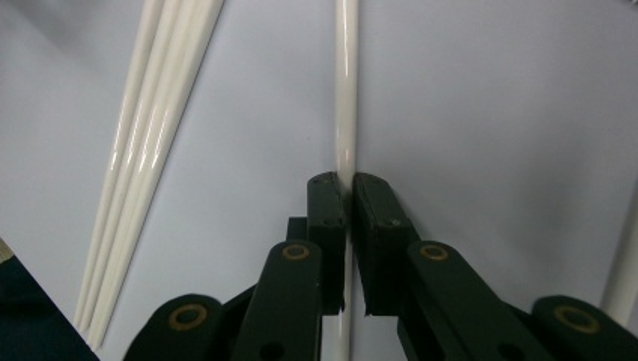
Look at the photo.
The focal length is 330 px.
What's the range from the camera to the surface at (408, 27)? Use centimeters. 9.4 centimeters
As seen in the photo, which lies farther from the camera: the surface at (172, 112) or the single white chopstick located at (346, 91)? The surface at (172, 112)
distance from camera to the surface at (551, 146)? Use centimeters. 8.5 centimeters
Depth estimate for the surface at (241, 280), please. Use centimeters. 13.4 centimeters
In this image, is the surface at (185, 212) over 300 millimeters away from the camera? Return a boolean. False
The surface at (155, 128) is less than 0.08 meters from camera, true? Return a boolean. False
